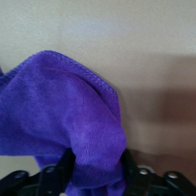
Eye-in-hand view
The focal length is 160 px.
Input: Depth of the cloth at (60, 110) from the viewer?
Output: About 12cm from the camera.
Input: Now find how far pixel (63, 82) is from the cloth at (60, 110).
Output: 2cm
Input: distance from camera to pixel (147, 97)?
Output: I'd say 14cm.
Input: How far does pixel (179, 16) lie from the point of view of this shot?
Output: It's roughly 12cm from the lens.
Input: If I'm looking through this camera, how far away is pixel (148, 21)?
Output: That's 12cm.
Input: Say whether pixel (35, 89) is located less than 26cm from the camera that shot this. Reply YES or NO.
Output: YES.
